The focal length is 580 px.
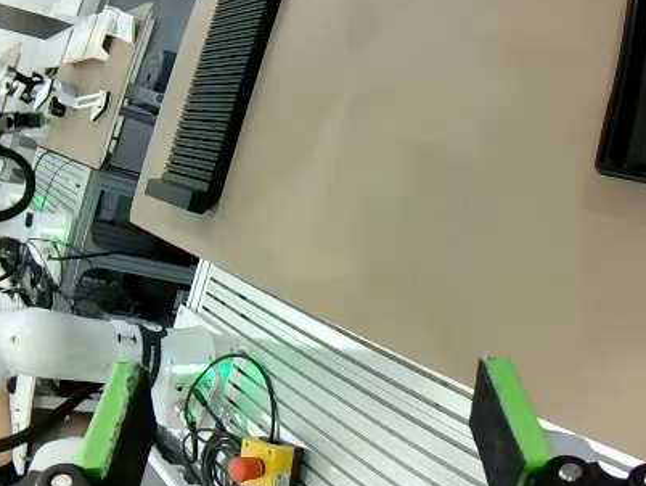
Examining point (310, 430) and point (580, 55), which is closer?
point (580, 55)

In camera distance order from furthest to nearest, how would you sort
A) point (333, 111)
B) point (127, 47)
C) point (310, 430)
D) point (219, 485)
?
point (127, 47) > point (219, 485) > point (310, 430) > point (333, 111)

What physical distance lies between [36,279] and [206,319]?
1.263 m

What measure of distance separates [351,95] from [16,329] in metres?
0.603

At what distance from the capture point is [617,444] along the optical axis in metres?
0.379

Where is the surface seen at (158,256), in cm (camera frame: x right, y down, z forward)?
(-70.4, 6.3, 240.8)

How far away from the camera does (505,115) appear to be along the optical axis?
516 mm

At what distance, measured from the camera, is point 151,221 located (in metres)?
1.026

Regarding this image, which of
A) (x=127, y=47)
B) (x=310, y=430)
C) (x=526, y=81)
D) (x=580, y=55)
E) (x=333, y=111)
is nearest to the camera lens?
(x=580, y=55)

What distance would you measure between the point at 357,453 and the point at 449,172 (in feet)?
1.382

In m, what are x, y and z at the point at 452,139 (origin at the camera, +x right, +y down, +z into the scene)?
(0.130, -0.102, 0.561)

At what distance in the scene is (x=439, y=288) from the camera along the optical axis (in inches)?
21.22

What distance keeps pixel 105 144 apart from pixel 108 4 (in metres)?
3.454

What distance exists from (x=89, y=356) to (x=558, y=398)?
2.387ft

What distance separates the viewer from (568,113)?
1.526ft

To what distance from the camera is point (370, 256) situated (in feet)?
2.011

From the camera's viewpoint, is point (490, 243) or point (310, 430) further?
point (310, 430)

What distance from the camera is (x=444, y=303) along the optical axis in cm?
53.2

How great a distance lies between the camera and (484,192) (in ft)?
1.712

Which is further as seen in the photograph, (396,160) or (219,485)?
(219,485)

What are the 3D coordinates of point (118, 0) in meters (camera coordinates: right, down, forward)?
(-1.764, -2.080, 4.471)

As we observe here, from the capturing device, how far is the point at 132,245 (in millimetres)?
2406

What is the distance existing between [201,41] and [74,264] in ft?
3.921
